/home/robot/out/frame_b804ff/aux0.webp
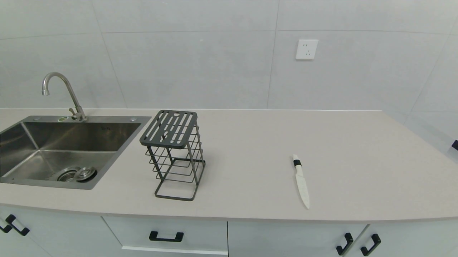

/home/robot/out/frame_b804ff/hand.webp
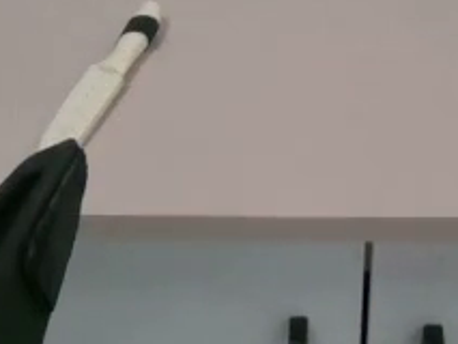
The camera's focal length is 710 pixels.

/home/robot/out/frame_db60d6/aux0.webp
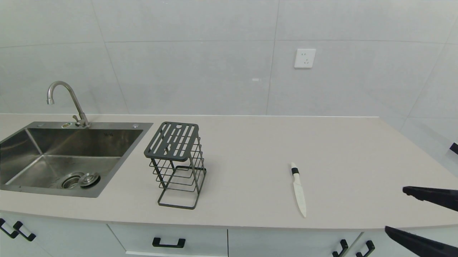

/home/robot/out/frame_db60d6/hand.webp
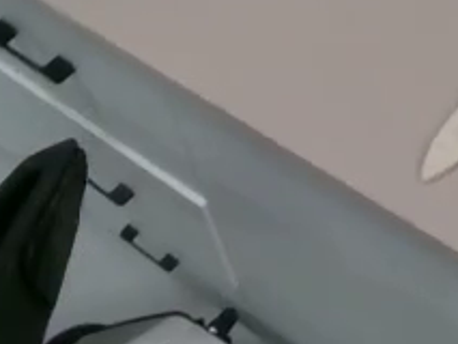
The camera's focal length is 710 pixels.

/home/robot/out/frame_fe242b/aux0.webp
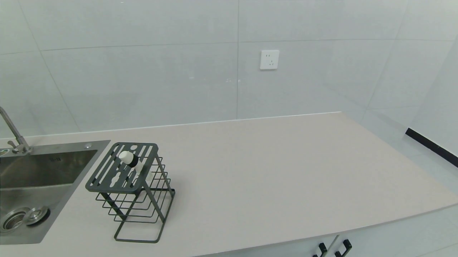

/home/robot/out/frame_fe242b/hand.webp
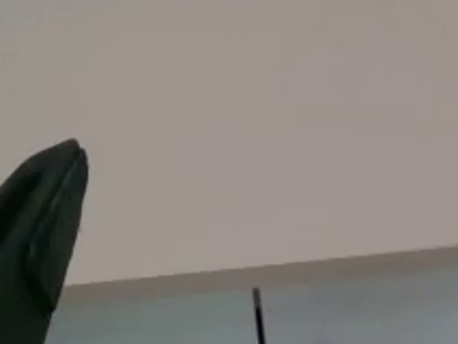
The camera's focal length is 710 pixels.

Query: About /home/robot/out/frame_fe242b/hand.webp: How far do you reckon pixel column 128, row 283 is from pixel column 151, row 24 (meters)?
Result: ~0.266 m
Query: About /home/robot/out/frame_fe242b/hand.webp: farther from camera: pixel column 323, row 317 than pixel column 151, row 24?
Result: No
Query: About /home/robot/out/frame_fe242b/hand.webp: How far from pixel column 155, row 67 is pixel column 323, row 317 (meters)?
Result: ~0.230 m
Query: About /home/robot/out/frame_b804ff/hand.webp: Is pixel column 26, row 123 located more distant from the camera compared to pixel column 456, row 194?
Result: Yes
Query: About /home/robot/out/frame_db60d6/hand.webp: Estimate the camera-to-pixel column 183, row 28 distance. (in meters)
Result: ~0.479 m
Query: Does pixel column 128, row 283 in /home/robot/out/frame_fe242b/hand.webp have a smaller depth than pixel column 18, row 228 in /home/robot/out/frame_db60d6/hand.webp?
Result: No
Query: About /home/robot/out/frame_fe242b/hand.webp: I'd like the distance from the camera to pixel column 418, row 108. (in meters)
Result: ~0.479 m
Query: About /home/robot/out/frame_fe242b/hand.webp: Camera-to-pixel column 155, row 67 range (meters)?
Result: ~0.544 m
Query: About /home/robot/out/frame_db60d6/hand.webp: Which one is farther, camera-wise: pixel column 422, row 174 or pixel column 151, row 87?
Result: Pixel column 151, row 87
